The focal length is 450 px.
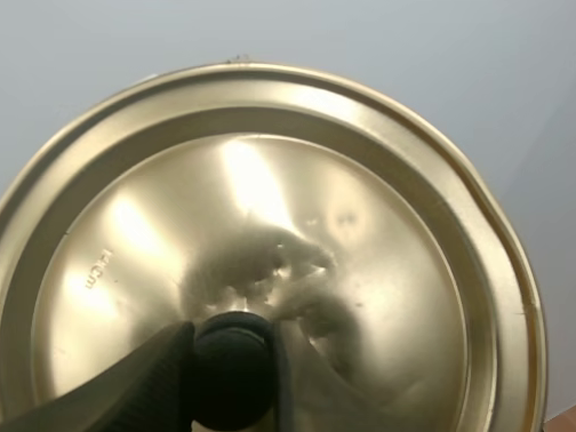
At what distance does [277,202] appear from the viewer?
0.468 ft

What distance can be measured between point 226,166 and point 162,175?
2.1 cm

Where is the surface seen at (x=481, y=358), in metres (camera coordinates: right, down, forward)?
(0.058, 0.043, 0.132)

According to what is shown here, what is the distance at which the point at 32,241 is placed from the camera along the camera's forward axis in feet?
0.454

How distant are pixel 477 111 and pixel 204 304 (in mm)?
447

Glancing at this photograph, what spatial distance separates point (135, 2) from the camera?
35.1cm

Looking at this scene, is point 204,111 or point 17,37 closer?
point 204,111

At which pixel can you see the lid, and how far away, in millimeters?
(135, 242), 143 millimeters

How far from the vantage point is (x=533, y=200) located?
1.813 ft

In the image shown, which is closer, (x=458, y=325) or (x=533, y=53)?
(x=458, y=325)

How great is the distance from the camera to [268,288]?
140 millimetres

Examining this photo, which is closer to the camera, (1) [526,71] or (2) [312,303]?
(2) [312,303]

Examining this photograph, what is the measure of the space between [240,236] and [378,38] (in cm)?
35.5

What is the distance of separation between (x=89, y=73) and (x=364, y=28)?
249mm

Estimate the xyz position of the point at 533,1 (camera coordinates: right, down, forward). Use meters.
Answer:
(0.257, -0.225, 0.473)

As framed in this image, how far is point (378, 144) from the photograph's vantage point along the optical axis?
0.448ft

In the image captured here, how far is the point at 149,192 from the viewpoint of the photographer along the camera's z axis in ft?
0.474

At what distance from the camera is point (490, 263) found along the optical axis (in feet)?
0.427
